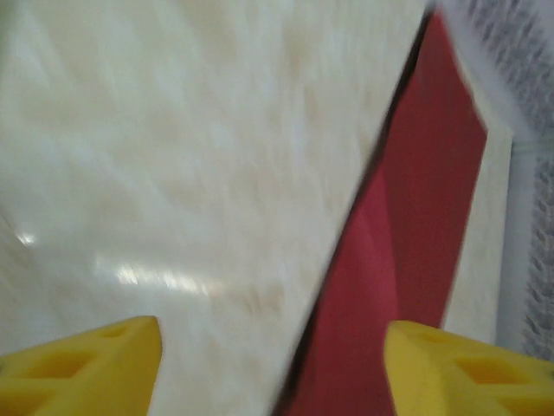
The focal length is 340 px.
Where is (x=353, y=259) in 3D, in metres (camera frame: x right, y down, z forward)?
(0.085, 0.050, 0.353)

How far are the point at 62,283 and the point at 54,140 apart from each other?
0.078 metres

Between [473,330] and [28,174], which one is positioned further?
[473,330]

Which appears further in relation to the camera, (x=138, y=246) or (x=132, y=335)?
(x=138, y=246)

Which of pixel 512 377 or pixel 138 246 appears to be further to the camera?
pixel 138 246

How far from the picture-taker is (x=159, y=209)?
22.1cm

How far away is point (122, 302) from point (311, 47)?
0.267 m

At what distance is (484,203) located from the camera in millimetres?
617

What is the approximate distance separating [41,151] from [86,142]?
23 mm

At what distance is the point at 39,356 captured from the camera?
69mm

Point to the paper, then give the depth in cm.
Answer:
[416, 217], 44.3 cm

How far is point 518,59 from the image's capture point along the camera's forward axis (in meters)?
0.522

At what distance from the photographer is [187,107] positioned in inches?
9.20

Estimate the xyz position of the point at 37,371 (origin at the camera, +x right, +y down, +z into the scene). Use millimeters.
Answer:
(-47, 32, 68)

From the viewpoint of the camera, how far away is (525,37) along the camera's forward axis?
19.02 inches

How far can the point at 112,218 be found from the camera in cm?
20.2

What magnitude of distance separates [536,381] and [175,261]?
20.1cm

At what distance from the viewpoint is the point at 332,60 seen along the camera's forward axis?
33.5cm
